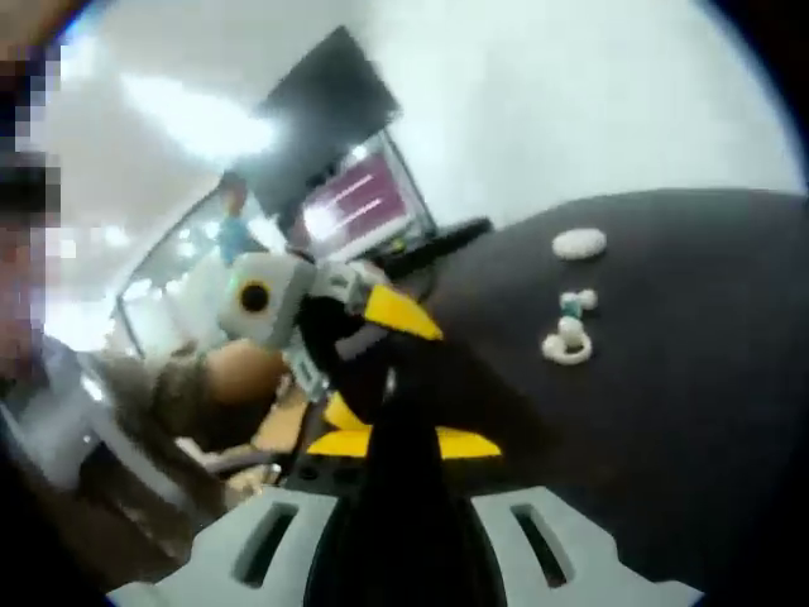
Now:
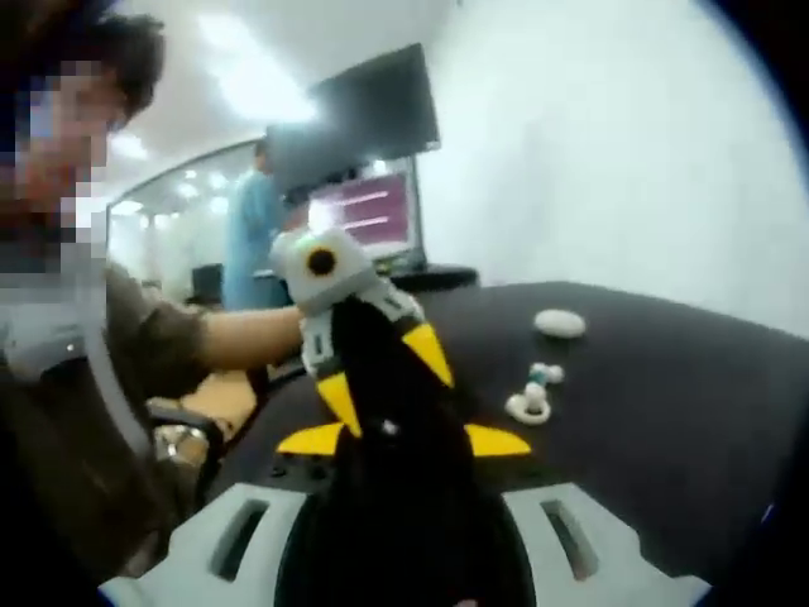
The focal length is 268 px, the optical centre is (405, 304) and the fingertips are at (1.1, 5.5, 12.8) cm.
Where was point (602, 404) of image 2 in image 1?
[645, 319]
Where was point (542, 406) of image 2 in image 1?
[583, 340]
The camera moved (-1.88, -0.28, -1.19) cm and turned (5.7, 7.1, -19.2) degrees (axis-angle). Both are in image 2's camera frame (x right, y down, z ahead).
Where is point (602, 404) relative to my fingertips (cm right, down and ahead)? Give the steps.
Match in image 1: (645, 319)
Lens distortion: too large to triangulate
Estimated depth ≈ 13.5 cm
Right of the camera ≈ 13.3 cm
Down from the camera ≈ 6.7 cm
From the fingertips = (right, down, depth) − fingertips = (13.3, 6.7, 13.5) − (1.1, 5.5, 12.8) = (12.2, 1.2, 0.7) cm
Would the fingertips close on that exact spot? no
